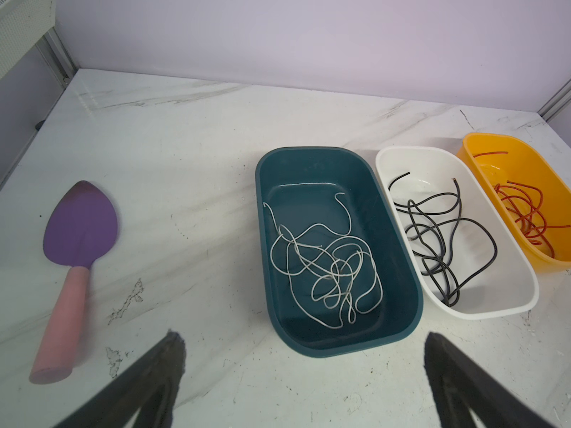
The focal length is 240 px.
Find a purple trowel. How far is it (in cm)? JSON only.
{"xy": [81, 232], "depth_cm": 28.2}
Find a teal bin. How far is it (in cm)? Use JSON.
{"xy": [302, 176], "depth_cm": 37.2}
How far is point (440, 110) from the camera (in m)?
0.594
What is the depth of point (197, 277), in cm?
28.6
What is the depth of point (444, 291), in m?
0.325
